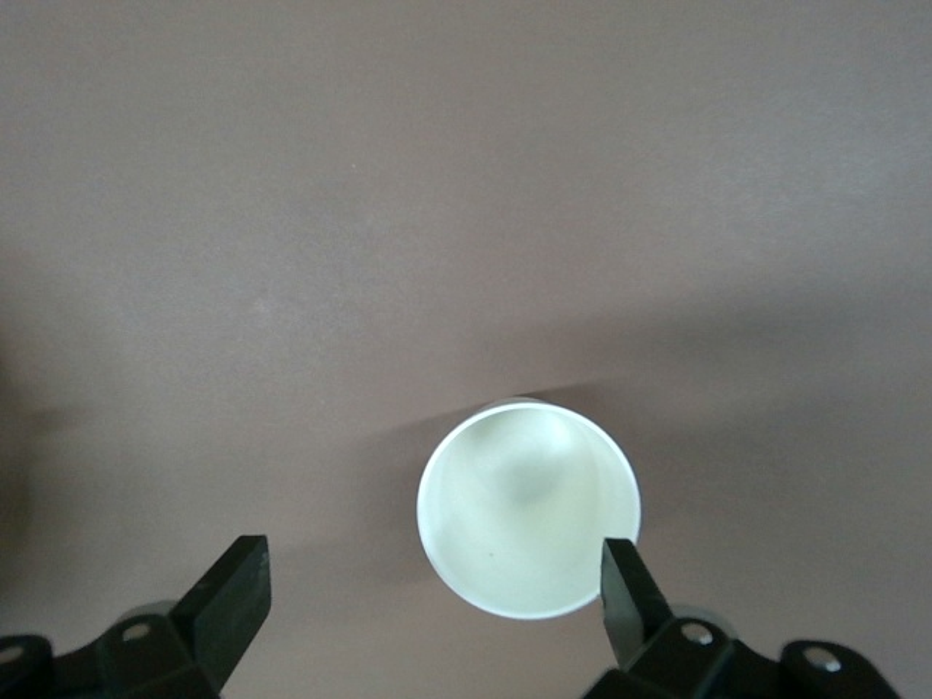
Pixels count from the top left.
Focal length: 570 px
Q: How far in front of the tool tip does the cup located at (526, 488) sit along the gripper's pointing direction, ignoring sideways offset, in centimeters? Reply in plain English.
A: The cup located at (526, 488) is 11.0 centimeters ahead.
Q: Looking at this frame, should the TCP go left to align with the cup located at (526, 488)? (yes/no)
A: No.
